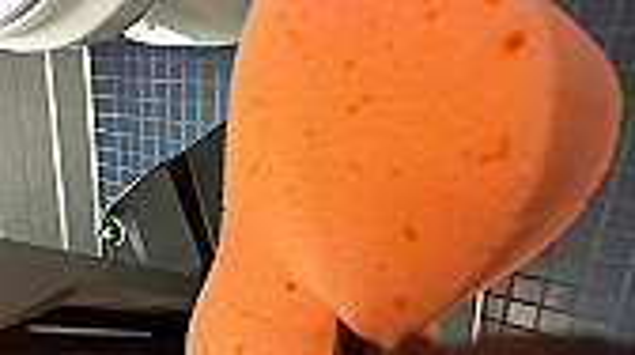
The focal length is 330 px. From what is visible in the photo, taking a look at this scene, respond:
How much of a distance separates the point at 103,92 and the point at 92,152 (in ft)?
0.659

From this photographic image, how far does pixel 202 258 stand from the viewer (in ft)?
1.761

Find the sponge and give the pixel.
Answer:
(398,164)

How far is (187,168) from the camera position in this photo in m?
0.587

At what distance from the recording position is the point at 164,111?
895 mm

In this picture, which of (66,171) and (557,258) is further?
(66,171)

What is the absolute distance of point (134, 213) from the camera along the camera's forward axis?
1.992 ft

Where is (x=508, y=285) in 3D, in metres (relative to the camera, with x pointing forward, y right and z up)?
(0.615, 0.375, -0.197)

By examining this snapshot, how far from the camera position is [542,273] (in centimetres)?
58.9

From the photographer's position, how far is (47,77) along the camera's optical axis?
898 millimetres

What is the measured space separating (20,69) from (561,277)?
1.288m

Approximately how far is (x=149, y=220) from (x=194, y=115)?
0.360 metres

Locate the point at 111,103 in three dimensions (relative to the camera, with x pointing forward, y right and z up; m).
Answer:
(0.973, -0.583, 0.227)

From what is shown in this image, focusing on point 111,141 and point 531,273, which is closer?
point 531,273

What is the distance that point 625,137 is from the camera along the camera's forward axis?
51.3cm

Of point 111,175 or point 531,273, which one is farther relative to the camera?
point 111,175

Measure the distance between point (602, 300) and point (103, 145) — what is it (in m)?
1.266

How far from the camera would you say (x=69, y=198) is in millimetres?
1014
